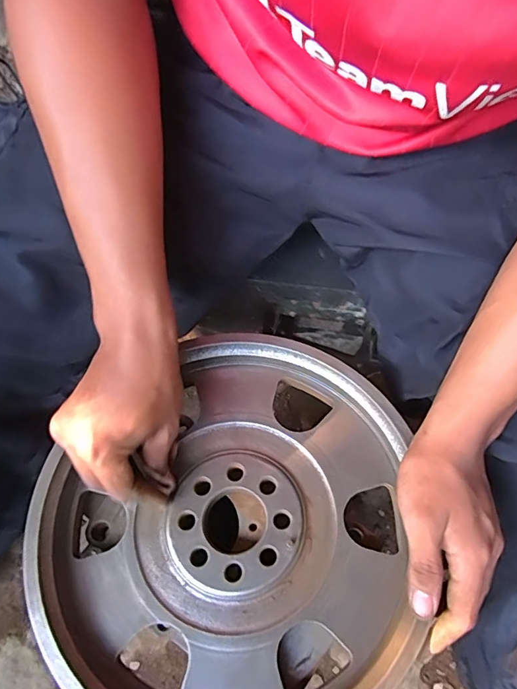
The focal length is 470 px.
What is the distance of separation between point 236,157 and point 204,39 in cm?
8.2

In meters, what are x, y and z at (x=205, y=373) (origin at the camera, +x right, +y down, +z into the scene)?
(-0.048, 0.027, 0.431)

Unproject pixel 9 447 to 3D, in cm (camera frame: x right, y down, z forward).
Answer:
(-26.1, 11.0, 49.7)

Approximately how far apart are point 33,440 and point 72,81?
0.366 meters

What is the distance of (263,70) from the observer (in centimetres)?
33.2

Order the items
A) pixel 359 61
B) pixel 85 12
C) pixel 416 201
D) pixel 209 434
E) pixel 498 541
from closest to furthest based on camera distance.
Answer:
pixel 359 61, pixel 85 12, pixel 498 541, pixel 416 201, pixel 209 434

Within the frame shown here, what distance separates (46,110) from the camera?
30.4cm

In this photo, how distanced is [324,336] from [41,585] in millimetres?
445

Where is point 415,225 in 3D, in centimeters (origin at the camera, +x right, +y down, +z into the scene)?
(12.3, -9.2, 37.4)

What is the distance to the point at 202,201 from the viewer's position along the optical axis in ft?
1.352

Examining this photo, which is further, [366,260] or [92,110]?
[366,260]

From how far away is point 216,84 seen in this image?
38.2 centimetres

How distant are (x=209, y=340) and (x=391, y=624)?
10.36 inches

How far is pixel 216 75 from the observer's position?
1.240 ft

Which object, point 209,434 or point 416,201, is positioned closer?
point 416,201

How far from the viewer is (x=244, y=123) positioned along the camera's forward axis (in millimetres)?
385

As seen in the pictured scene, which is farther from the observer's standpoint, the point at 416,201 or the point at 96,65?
the point at 416,201

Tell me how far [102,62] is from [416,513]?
34.6 centimetres

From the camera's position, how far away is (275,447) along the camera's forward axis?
1.323 feet

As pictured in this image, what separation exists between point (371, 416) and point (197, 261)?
8.10 inches

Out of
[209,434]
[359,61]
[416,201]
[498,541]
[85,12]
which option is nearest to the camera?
[359,61]

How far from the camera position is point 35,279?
392mm

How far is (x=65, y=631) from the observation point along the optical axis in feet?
1.073
